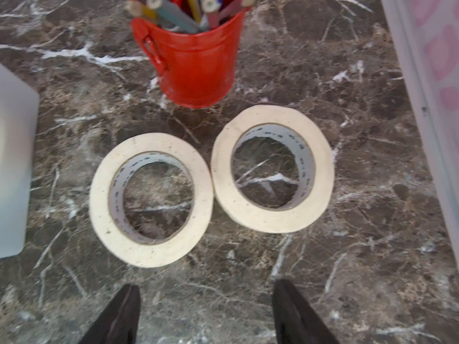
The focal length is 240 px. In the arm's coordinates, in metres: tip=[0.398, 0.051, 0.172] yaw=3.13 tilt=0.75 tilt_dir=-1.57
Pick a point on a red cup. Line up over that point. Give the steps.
Red cup: at (193, 60)
Where the gripper would land: (204, 260)
Error right in the picture ≈ -0.009 m
Error up in the picture ≈ 0.151 m
Picture right, in the arm's axes = (cos(yaw), sin(yaw)) = (cos(3.13), sin(3.13)) = (-1.000, 0.012)
Picture up, in the arm's axes = (-sin(yaw), cos(yaw)) = (-0.012, -1.000)
Move = error right × picture right + error up × picture up = -0.009 × (-1.000, 0.012) + 0.151 × (-0.012, -1.000) = (0.007, -0.151) m
Target = tip + move = (0.398, 0.051) + (0.007, -0.151) = (0.405, -0.100) m
Distance to move = √(0.007² + (-0.151)²) = 0.151 m
Lined up before moving (within 0.02 m)? 0.151 ≥ 0.02, so no
